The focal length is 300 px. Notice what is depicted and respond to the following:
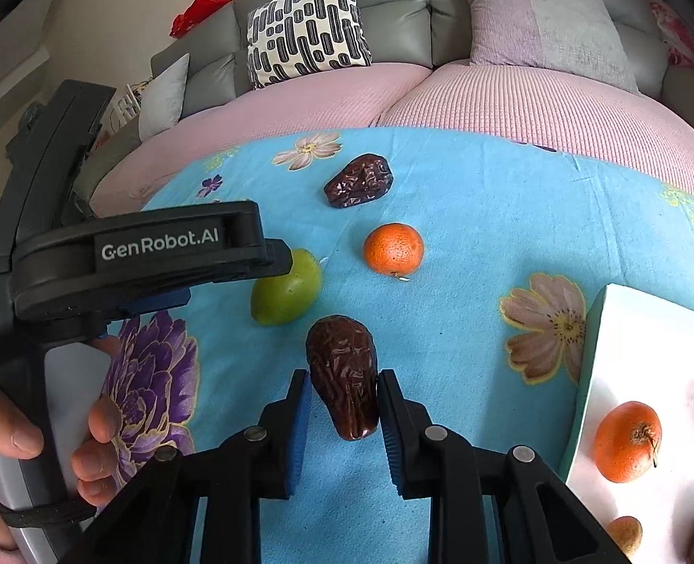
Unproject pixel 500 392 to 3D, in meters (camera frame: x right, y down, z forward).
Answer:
(0.074, 0.051, 0.119)

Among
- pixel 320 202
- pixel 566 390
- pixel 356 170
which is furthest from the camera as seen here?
pixel 320 202

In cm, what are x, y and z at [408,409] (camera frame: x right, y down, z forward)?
(2.1, 4.2, 9.0)

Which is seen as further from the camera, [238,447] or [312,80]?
[312,80]

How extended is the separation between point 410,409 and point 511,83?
1.691ft

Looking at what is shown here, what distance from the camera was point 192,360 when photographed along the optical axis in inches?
7.02

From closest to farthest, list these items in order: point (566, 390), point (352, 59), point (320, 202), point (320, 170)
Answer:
point (566, 390) → point (320, 202) → point (320, 170) → point (352, 59)

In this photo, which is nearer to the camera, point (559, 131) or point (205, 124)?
point (559, 131)

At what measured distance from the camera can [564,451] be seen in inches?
3.51

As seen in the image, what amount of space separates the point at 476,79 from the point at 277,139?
1.173 feet

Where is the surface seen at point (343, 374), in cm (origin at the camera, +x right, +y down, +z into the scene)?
(-0.1, 3.6, 11.1)

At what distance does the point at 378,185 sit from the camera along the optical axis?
21.6 centimetres

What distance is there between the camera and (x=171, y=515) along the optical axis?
0.137 ft

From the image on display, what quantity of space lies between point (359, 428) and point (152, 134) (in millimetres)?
1576

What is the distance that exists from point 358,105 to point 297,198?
0.999ft

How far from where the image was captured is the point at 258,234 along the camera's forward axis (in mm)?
92

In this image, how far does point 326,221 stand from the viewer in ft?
0.759

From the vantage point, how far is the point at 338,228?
0.223 m

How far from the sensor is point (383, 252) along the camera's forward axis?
16.1cm

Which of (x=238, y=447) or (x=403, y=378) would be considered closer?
(x=238, y=447)

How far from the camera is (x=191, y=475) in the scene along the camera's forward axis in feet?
0.192

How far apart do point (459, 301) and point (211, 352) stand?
0.160 metres

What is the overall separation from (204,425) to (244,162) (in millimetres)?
323
